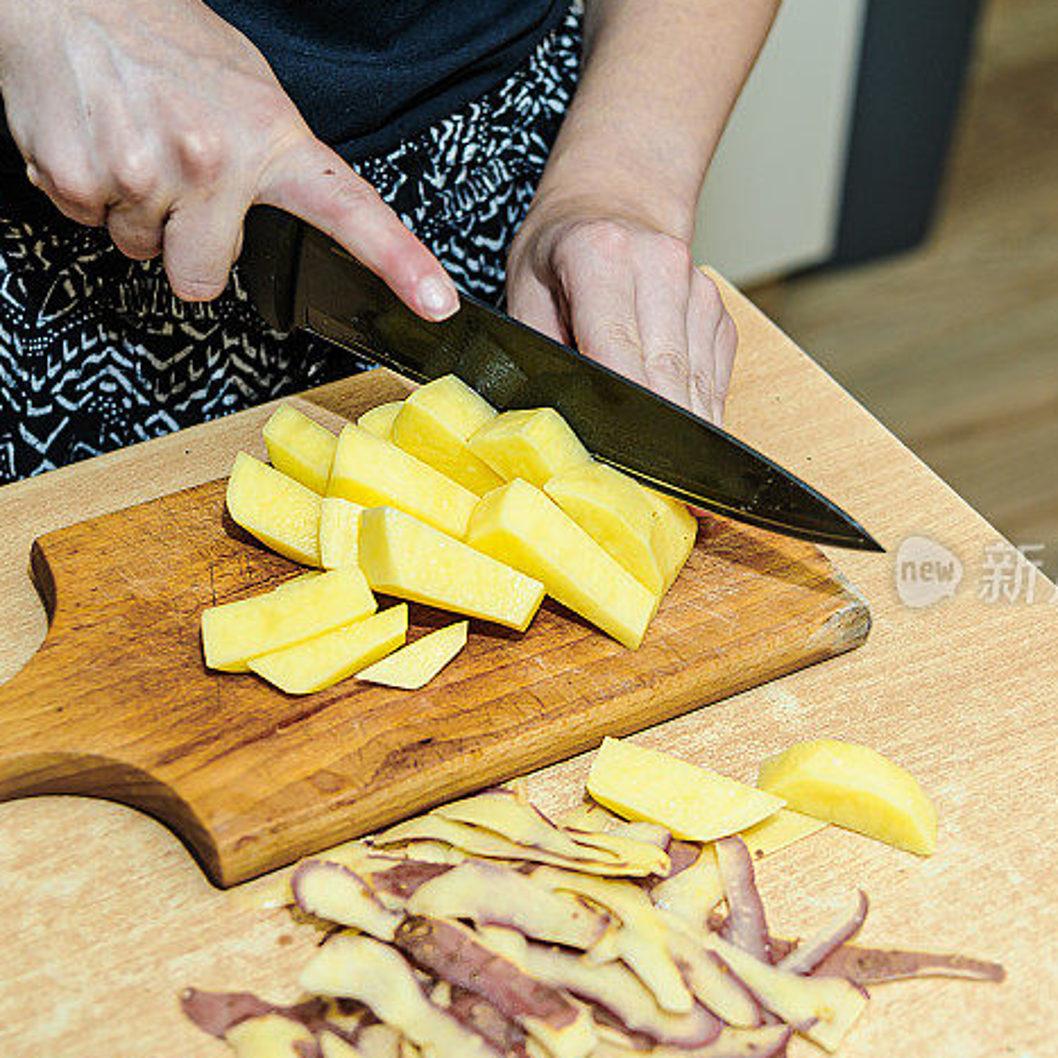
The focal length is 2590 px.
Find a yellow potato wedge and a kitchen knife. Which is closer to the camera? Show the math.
Yellow potato wedge: at (673, 794), depth ≈ 70.2 cm
Kitchen knife: at (483, 354), depth ≈ 77.5 cm
Comparison: 70.2 < 77.5
Closer to the camera: yellow potato wedge
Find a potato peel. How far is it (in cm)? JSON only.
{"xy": [508, 905], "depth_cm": 66.4}
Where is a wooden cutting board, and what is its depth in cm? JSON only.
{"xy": [288, 744], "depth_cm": 70.9}
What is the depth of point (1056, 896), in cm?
68.7
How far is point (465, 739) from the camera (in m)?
0.711
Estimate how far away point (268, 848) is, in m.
0.687
